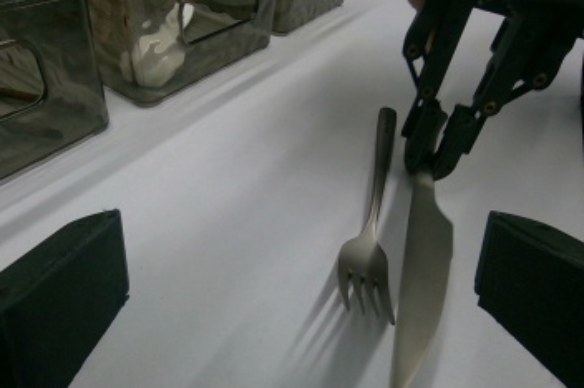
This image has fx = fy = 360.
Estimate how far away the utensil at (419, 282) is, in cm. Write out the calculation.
Physical size ≈ 2.1 cm
Opposite edges: (402, 280), (445, 286)
Size in the image = √((445 − 402)² + (286 − 280)²) = 43 px
Distance = focal length × physical size / size in the image = 360 × 2.1 / 43 = 17.6 cm
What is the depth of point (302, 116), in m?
0.248
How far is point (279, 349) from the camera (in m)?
0.135
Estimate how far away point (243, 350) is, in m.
0.133
